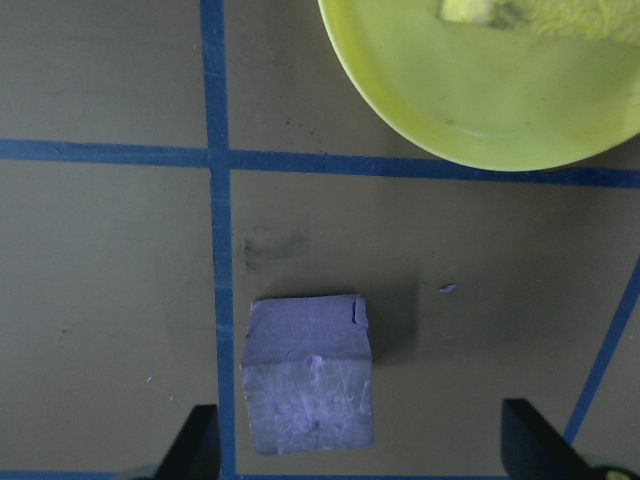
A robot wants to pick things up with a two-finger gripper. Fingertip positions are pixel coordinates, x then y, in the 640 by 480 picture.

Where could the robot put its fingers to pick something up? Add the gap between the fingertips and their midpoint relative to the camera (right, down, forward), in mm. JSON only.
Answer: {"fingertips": [[232, 371], [384, 363]], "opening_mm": 82, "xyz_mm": [-8, 69, 249]}

